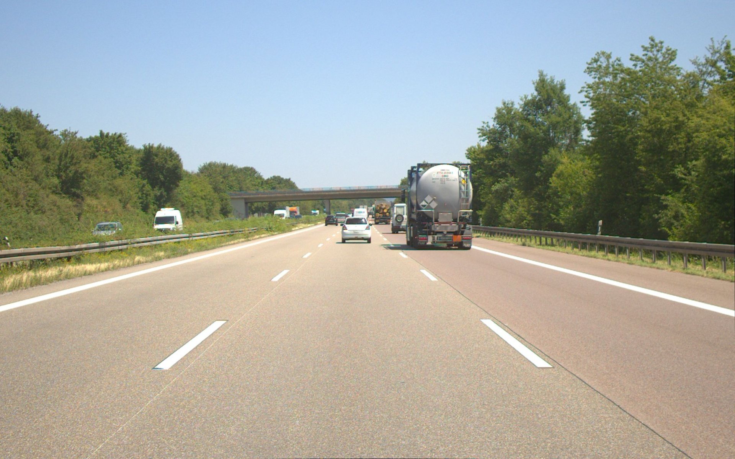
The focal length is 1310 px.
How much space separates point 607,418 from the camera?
9856mm

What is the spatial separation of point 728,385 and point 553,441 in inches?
137

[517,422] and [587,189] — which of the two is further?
[587,189]

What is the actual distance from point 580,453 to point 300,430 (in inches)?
80.1

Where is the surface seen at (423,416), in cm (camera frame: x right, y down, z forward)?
(44, 144, 991)

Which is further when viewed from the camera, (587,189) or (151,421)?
(587,189)

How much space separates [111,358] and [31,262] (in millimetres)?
21049

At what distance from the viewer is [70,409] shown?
1018 centimetres

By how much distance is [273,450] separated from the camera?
27.8 ft

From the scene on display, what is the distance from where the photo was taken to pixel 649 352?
1438cm

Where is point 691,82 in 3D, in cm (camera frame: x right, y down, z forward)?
(1383, -597, 5547)

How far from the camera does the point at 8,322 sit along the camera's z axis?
61.4ft

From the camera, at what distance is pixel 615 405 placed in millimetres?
10448

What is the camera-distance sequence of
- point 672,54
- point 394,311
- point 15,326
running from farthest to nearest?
point 672,54 > point 394,311 > point 15,326

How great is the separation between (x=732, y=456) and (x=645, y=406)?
7.26 feet

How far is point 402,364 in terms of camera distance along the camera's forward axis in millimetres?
13277

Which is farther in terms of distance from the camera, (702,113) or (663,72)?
(663,72)

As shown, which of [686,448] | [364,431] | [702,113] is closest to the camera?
[686,448]

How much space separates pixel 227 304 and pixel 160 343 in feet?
22.1

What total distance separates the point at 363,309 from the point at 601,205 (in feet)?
157

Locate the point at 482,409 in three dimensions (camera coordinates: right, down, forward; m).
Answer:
(0.92, 1.45, 10.31)

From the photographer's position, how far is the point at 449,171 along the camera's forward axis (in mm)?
58188

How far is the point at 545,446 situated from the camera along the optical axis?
861cm
